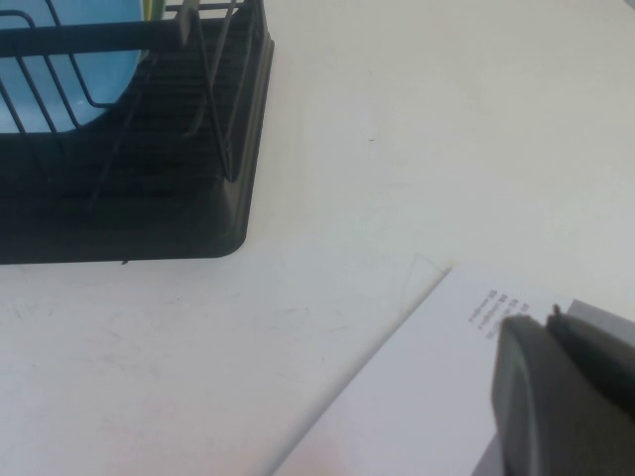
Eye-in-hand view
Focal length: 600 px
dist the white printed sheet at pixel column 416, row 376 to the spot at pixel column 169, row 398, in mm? Roughly 106mm in a straight line.
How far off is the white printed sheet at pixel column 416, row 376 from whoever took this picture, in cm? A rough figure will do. The white printed sheet at pixel column 416, row 376 sits about 26cm away.
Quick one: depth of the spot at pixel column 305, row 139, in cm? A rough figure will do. The depth is 42cm.
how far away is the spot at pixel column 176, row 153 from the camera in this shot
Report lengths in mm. 353mm from the camera.
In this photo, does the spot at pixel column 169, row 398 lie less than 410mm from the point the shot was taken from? yep
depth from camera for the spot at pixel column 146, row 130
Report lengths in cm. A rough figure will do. About 39cm from the camera.
